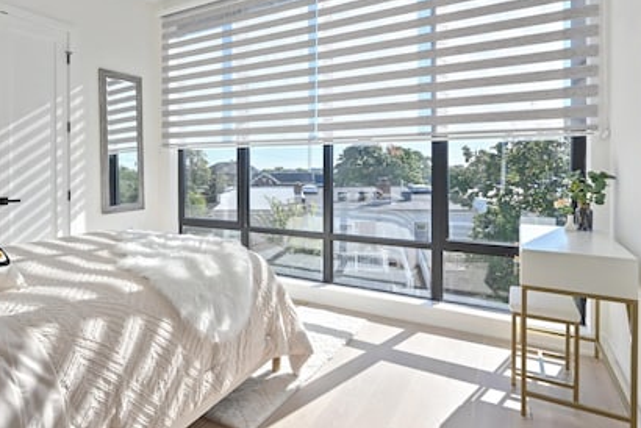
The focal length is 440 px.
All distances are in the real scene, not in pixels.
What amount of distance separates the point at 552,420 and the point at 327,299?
1799 millimetres

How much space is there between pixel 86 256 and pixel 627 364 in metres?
2.75

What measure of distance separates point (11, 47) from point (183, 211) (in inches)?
85.0

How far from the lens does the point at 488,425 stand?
2179 millimetres

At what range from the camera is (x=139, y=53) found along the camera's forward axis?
4042 mm

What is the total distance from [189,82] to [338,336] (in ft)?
9.03

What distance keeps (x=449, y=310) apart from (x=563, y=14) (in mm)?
2011

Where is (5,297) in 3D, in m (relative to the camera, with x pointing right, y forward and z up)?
(-1.13, 1.46, -0.30)

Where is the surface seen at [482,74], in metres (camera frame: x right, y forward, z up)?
(1.04, 3.00, 0.93)

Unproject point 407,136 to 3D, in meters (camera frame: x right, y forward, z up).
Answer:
(0.60, 3.26, 0.57)

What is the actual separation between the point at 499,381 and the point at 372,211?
150 cm

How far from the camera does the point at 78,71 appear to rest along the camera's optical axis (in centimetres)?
345

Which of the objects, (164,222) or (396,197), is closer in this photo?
(396,197)

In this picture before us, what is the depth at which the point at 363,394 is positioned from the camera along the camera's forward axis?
2.39m

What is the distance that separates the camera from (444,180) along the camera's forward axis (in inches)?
132

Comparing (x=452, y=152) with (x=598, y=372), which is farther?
(x=452, y=152)

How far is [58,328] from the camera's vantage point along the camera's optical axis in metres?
1.26

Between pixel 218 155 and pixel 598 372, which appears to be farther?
pixel 218 155

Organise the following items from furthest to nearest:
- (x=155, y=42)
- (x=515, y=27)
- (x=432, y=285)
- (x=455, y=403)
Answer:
(x=155, y=42) → (x=432, y=285) → (x=515, y=27) → (x=455, y=403)

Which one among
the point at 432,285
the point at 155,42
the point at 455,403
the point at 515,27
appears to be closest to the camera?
the point at 455,403

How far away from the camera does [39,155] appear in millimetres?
3191

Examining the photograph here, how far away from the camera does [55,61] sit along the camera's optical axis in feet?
10.6

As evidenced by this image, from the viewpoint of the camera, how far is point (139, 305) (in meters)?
1.52
